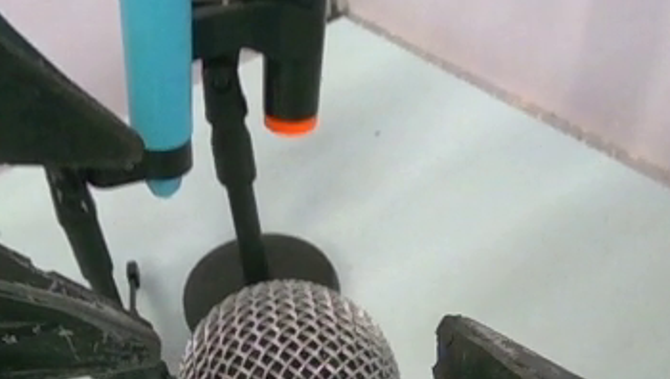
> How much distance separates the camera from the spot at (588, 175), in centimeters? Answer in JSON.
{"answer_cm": 66.3}
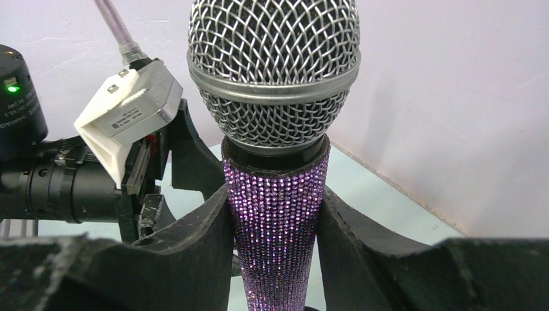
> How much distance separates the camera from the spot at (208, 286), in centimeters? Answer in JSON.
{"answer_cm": 8.2}
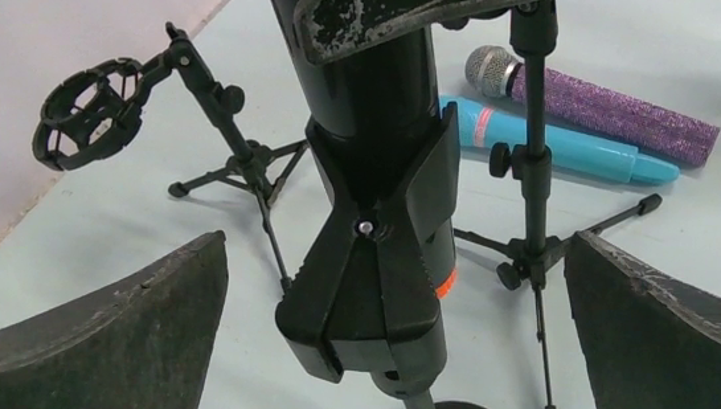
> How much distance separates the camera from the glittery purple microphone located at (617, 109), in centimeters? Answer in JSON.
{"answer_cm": 48.4}
